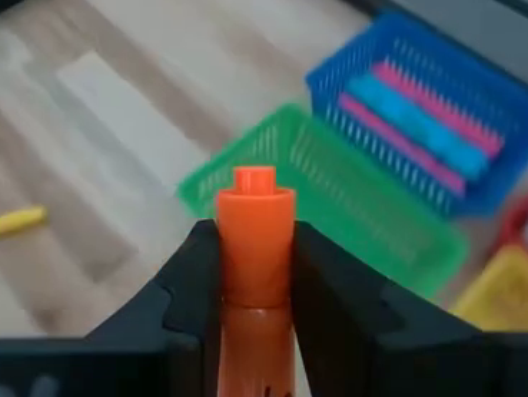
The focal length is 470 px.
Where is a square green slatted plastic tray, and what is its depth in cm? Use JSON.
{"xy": [355, 204], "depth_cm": 34.5}
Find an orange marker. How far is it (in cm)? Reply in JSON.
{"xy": [256, 205], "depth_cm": 9.3}
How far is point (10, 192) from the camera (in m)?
0.362
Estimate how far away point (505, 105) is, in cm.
35.5
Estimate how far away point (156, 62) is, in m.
0.431
